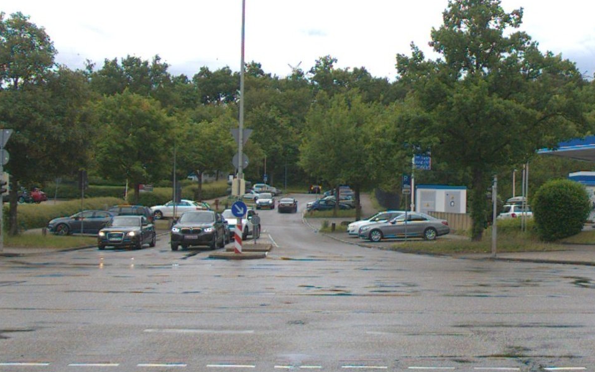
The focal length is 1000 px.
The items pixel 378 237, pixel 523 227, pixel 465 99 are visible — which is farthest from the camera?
pixel 378 237

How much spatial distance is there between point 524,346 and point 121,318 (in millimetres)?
6236

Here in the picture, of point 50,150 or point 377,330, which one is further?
point 50,150

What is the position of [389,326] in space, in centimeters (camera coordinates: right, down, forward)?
(129, 189, 1412)

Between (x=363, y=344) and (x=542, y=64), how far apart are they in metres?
32.8

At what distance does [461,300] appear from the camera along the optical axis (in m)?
18.8

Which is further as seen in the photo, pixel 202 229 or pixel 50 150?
pixel 50 150

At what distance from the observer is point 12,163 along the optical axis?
45.2 metres

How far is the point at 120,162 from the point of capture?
70.9 meters

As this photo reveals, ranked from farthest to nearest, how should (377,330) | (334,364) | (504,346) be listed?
1. (377,330)
2. (504,346)
3. (334,364)

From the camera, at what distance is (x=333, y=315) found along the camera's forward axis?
15603 millimetres

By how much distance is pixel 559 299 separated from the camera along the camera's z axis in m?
19.2

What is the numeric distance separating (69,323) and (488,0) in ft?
113

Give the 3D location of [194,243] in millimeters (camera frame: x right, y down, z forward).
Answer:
(-4228, 2288, 42643)

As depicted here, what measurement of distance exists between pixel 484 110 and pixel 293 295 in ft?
73.8

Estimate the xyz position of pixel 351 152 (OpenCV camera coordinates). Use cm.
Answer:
(373, -217, 6909)

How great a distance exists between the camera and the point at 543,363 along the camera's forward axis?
10573mm

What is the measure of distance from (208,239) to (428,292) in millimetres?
22732

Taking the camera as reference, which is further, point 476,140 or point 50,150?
point 50,150

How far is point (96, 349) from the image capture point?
11812 mm

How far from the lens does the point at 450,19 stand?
150 feet

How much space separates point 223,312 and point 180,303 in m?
1.81

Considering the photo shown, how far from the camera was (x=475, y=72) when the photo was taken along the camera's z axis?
45.8 meters
